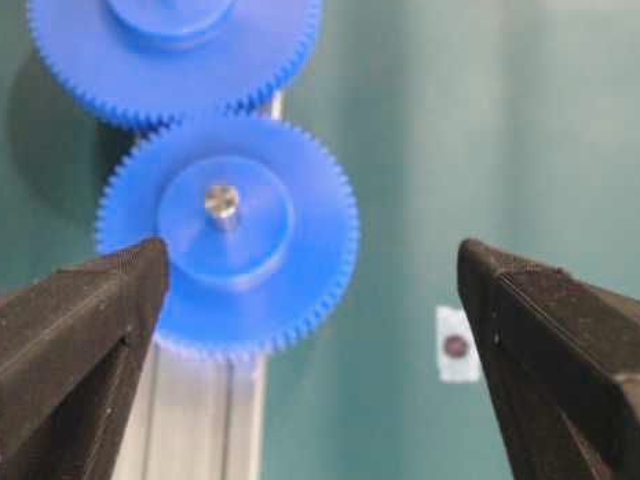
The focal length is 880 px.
how far away is the spot at (124, 314) from the camera in this shot
Answer in a sentence. Answer: Relative to the camera, the spot at (124, 314) sits at a depth of 13.9 cm.
How far off is the shaft at (220, 201) from the spot at (547, 149)? Answer in a sentence. Answer: A string stretched from the spot at (547, 149) to the shaft at (220, 201) would measure 16.8 cm.
Which is more close to camera, the shaft at (220, 201) or the spot at (113, 337)? Answer in a sentence. Answer: Of the spot at (113, 337) and the shaft at (220, 201), the one nearer the lens is the spot at (113, 337).
Is the spot at (264, 271) further back in the scene than the spot at (436, 156)? Answer: No.
Is the spot at (547, 149) more remote from the camera than the spot at (303, 443)? Answer: Yes.
What's the range from the camera to the spot at (504, 217)? Answer in a sentence. Answer: The estimated depth of the spot at (504, 217) from the camera is 38.2 cm.
